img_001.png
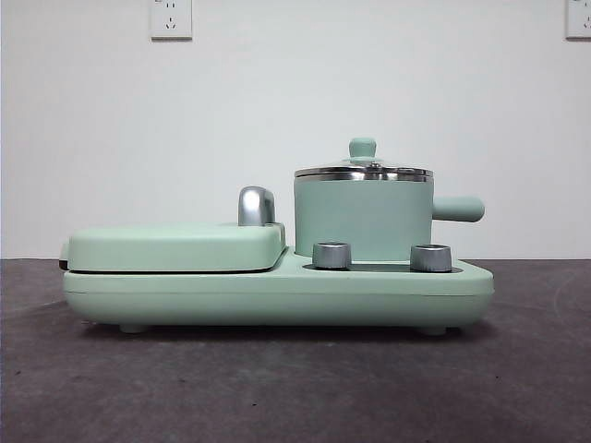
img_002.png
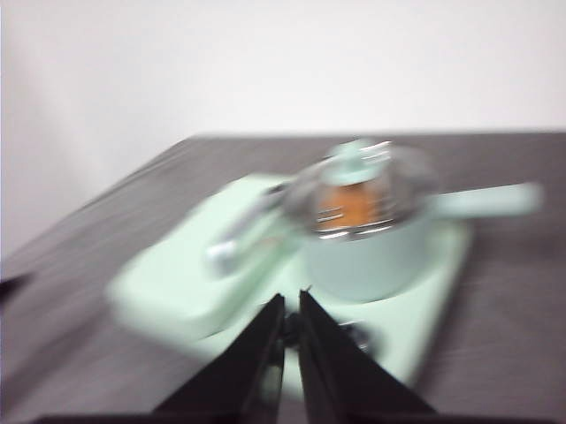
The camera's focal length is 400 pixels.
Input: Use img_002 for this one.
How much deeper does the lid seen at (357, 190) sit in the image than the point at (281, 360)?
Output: 28.9 cm
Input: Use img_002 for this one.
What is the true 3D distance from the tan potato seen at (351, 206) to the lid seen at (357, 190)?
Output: 1.7 cm
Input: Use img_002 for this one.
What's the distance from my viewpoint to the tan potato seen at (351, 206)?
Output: 39.5 cm
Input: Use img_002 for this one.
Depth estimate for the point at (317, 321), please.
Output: 10.1 cm
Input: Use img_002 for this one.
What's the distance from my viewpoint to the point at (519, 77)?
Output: 64.7 cm
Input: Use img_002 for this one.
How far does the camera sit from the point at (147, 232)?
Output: 73.3 cm
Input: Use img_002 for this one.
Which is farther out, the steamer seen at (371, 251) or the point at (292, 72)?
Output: the point at (292, 72)
